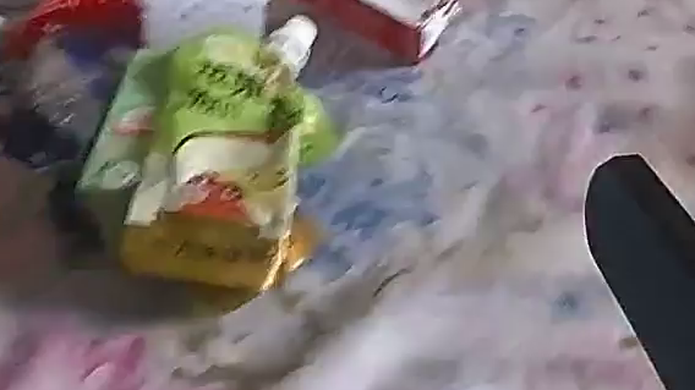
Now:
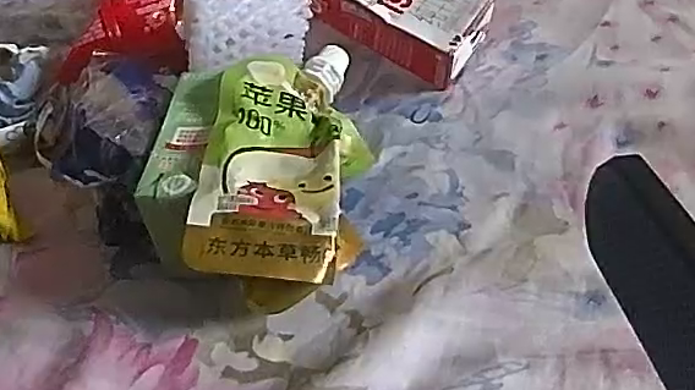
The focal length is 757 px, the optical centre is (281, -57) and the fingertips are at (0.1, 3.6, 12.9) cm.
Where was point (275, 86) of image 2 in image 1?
[231, 65]
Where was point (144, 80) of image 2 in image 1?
[97, 56]
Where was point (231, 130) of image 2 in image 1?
[182, 114]
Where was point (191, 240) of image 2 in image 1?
[133, 239]
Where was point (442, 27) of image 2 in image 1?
[411, 0]
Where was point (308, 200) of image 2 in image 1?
[258, 196]
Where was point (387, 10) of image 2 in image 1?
out of view
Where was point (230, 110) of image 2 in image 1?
[182, 92]
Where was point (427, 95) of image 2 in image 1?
[397, 72]
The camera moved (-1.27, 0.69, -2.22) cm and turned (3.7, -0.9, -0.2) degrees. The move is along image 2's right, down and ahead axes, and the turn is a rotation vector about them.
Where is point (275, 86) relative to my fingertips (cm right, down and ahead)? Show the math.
Match in image 1: (231, 65)
Lens distortion: small
Without the rotation = (231, 65) rotated by (-3.7, 0.9, 0.2) degrees = (242, 115)
Parallax in x = 242 − 275 = -33 px
Pixels from centre = 242 − 281 = -39 px
Depth = (focal length × move right − pixels from centre × move ahead) ÷ parallax = (757 × (-1.27) − (-39) × (-2.22)) ÷ (-33) = (-961.39 − 86.58) ÷ (-33) = -1047.97 ÷ (-33) = 31.8 cm
Right of the camera = (x − centre x) × depth ÷ focal length = (275 − 281) × 31.8 ÷ 757 = -0.3 cm
Down from the camera = (y − centre y) × depth ÷ focal length = (86 − (-57)) × 31.8 ÷ 757 = 6.0 cm
Offset = (right, down, depth) − fingertips = (-0.3, 6.0, 31.8) − (0.1, 3.6, 12.9) = (-0.4, 2.4, 18.9) cm
Is that point where the fingertips would close? no
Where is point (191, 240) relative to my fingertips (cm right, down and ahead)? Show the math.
Match in image 1: (133, 239)
Lens distortion: large, but it mostly cancels out here
Without the rotation = (133, 239) rotated by (-3.7, 0.9, 0.2) degrees = (140, 295)
Parallax in y = 295 − 240 = 55 px
Pixels from centre = 295 − (-57) = 352 px
Depth = (focal length × move down − pixels from centre × move ahead) ÷ parallax = (757 × 0.69 − 352 × (-2.22)) ÷ 55 = (522.33 − (-781.44)) ÷ 55 = 1303.77 ÷ 55 = 23.7 cm
Right of the camera ≈ -3.0 cm
Down from the camera ≈ 9.9 cm
Offset = (right, down, depth) − fingertips = (-3.0, 9.9, 23.7) − (0.1, 3.6, 12.9) = (-3.1, 6.3, 10.8) cm
Is that point where the fingertips would close? no
